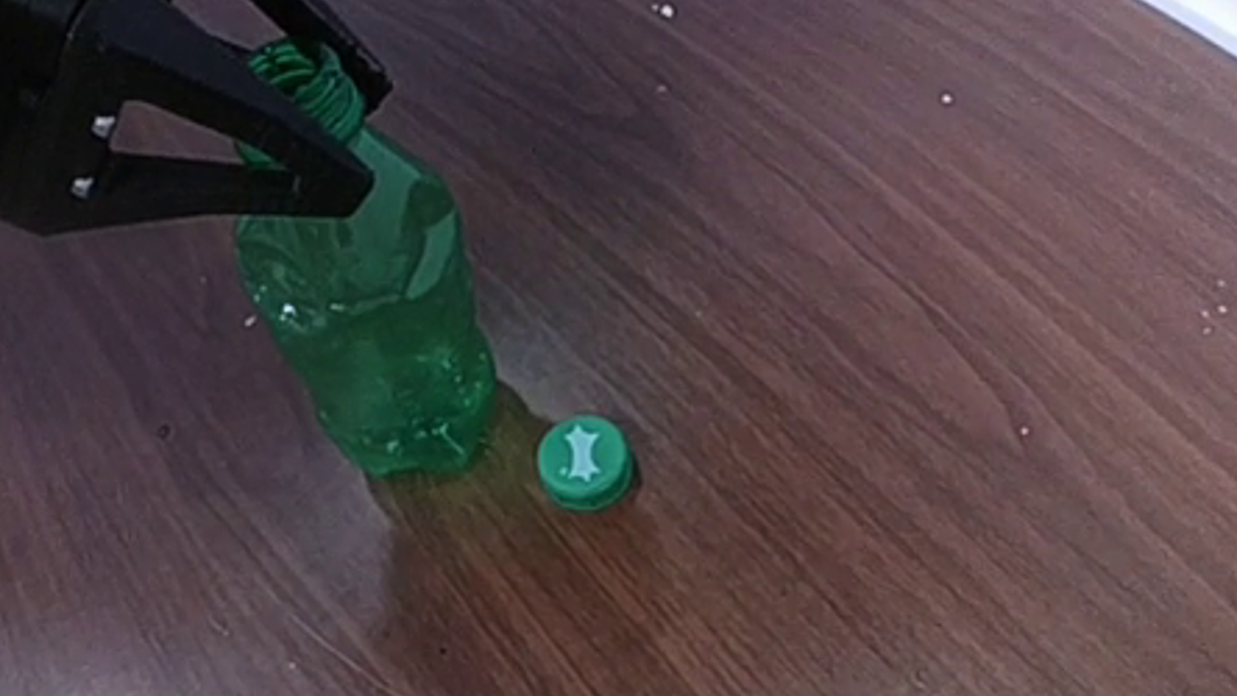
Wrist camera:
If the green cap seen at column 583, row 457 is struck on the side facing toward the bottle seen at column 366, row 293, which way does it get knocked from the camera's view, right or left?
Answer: right
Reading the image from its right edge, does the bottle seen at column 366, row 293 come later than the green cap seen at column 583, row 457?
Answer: yes
